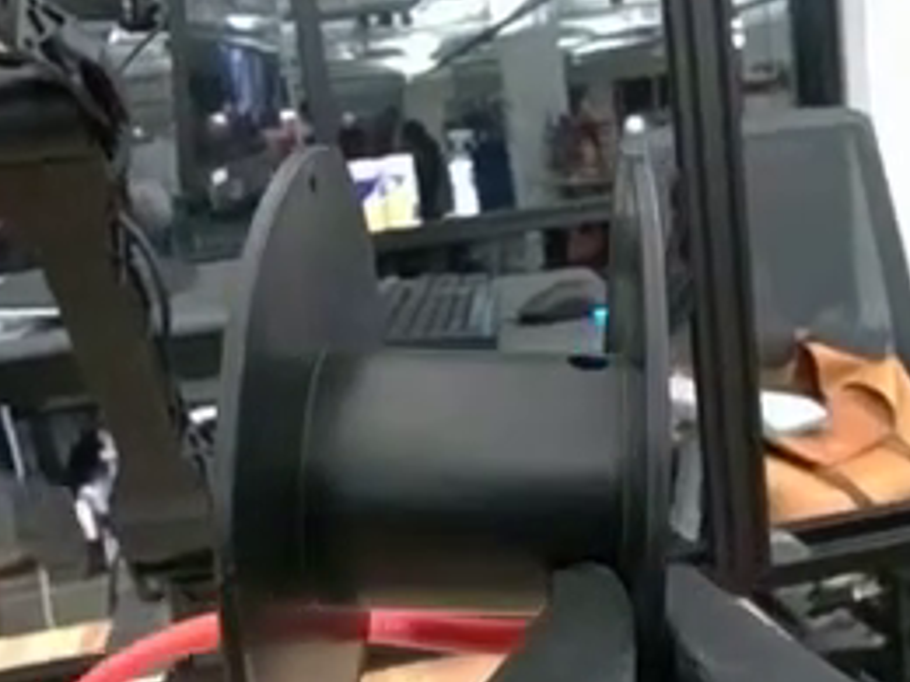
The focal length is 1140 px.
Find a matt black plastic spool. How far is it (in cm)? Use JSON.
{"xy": [439, 473], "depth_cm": 11.6}
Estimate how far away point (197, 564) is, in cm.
72.6
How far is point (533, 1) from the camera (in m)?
3.569
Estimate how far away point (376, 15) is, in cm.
351.6
